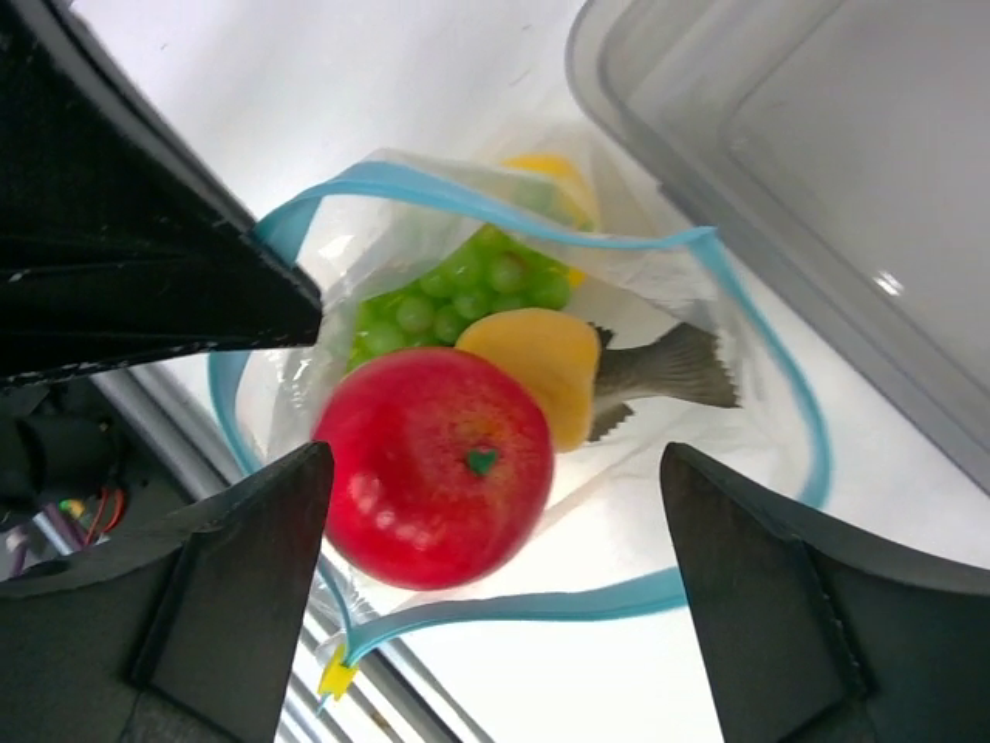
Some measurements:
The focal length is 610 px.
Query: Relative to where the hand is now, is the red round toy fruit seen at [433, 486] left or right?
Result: Left
